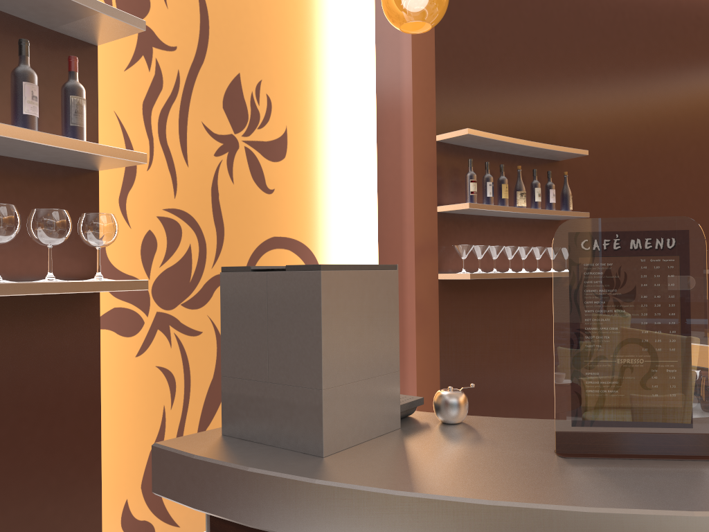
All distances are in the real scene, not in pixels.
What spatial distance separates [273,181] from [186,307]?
3.25ft

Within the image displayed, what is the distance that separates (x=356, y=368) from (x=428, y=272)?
9.14ft

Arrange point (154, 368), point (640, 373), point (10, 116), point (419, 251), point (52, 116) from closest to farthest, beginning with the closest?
point (640, 373), point (10, 116), point (52, 116), point (154, 368), point (419, 251)

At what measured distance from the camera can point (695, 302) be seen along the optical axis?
1059mm

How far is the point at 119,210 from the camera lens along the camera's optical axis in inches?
121

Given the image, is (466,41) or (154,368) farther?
(466,41)

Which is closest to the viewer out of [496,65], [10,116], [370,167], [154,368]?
[10,116]

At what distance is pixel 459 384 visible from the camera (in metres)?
3.95

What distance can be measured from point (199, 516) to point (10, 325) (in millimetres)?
1920

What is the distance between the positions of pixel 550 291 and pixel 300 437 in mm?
3756

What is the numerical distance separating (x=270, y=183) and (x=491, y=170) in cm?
152

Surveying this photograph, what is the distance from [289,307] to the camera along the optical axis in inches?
44.4

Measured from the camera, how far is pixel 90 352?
2.14 metres

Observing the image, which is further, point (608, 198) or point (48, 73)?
point (608, 198)

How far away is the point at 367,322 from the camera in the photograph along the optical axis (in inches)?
46.8

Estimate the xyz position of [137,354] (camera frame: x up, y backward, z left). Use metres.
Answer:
(-0.45, -3.12, 1.10)

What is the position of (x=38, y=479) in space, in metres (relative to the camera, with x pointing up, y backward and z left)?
(-0.68, -1.97, 1.01)

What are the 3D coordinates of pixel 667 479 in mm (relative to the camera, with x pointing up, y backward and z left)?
(-328, -942, -480)

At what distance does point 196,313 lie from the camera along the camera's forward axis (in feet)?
11.1

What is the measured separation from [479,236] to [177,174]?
1980 mm

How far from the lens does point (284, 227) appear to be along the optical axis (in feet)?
12.8

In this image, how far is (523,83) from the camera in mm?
4403

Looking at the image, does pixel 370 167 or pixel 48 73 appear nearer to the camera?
pixel 48 73
